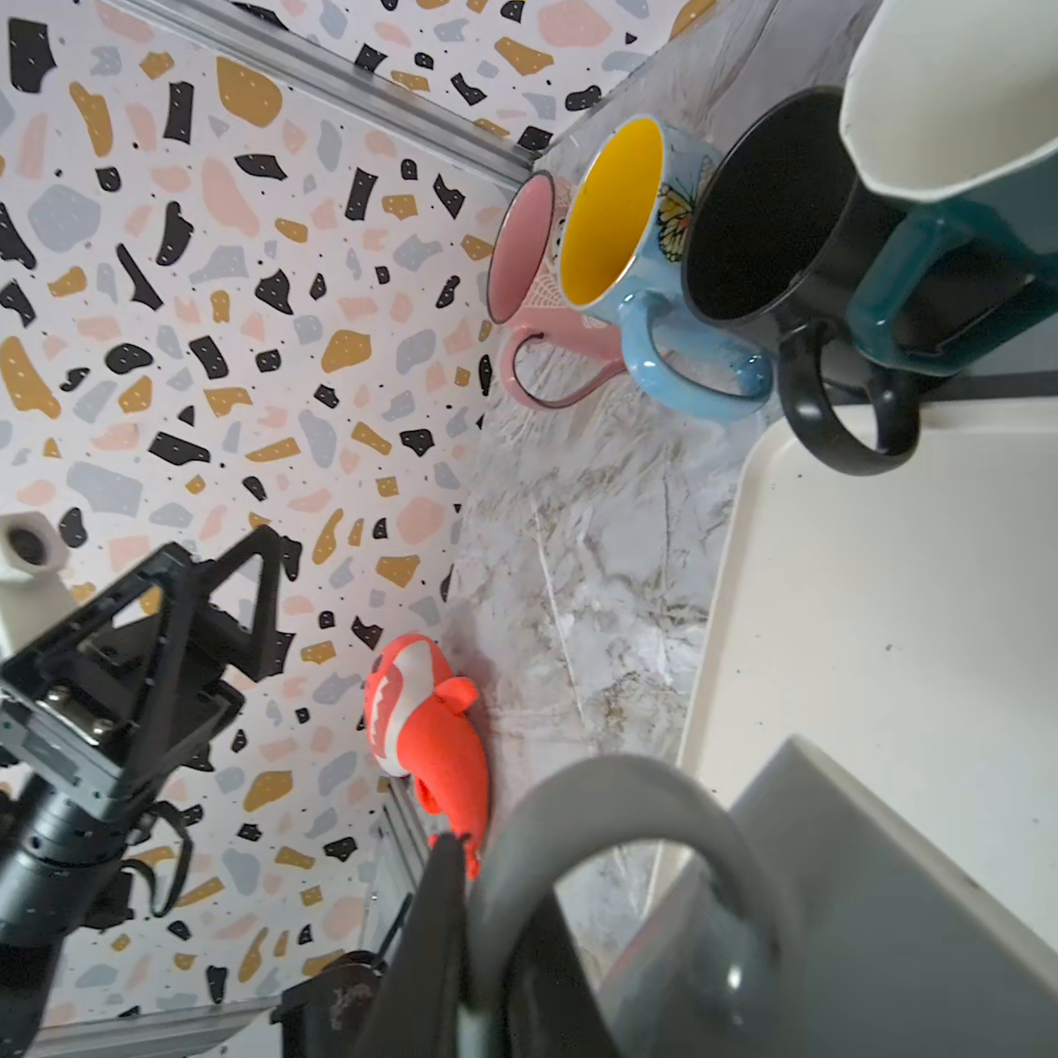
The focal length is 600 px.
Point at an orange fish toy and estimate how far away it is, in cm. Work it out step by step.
Pixel: (423, 739)
Edge pixels: (379, 763), (483, 749)
Size in pixels = sqrt((483 - 379)^2 + (763 - 749)^2) = 105 px
Real size: about 10.3 cm
Distance = focal length * real size / size in pixels = 600 * 10.3 / 105 = 58.9 cm
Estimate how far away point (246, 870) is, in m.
0.734
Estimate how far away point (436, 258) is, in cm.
71.5
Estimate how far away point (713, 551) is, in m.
0.344
